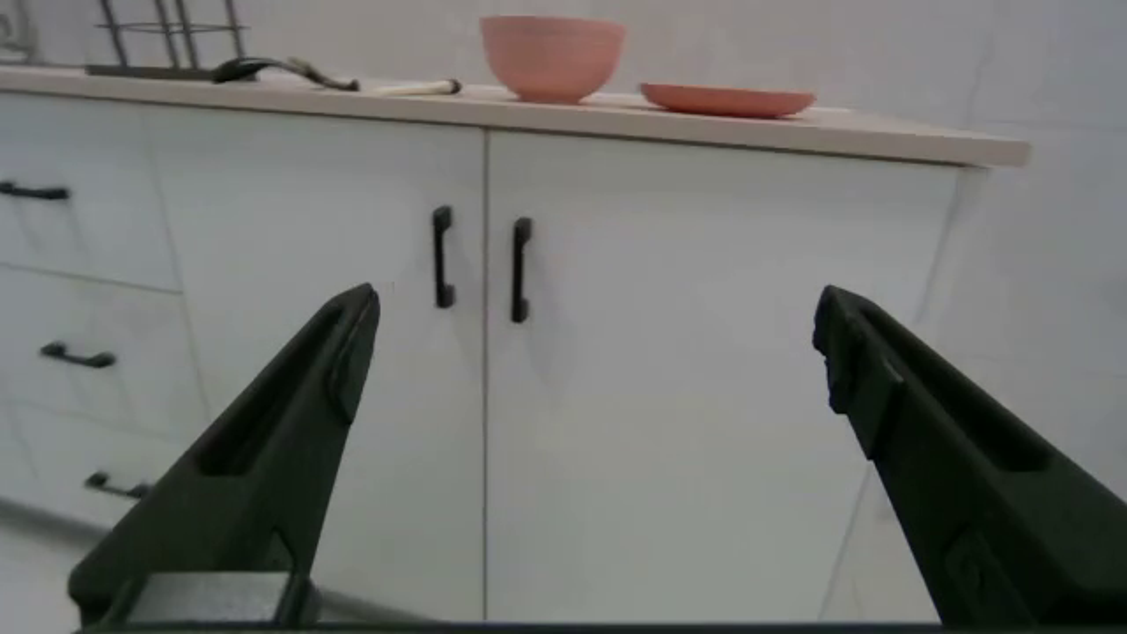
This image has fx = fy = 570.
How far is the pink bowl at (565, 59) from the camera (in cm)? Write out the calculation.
Real size ≈ 12.7 cm
Edge pixels: (486, 55), (614, 63)
Size in pixels = √((614 - 486)² + (63 - 55)²) = 128 px
Depth = focal length · real size / size in pixels = 570 · 12.7 / 128 = 56.6 cm
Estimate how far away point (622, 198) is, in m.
0.505
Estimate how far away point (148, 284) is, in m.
0.712
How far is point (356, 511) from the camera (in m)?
0.760
